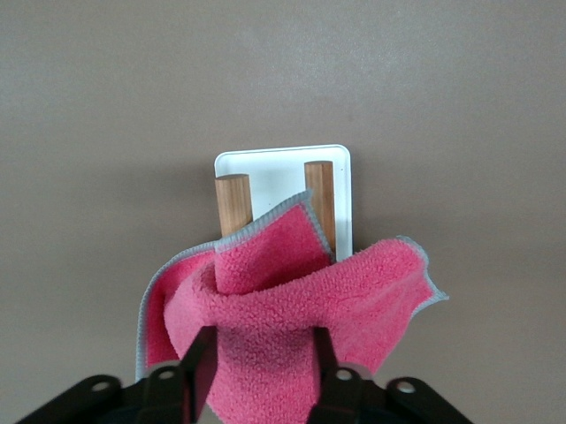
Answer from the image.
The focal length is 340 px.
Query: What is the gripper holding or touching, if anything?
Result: Its fingers appear to be touching the pink cloth.
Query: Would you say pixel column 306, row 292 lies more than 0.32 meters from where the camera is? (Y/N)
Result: N
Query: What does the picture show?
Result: A robot gripper is at a pink cloth with grey-blue edging, draped by two wooden pegs and a white tray-like object on a plain grey-brown surface.
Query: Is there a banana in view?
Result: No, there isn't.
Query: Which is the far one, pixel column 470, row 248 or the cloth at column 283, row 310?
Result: Pixel column 470, row 248
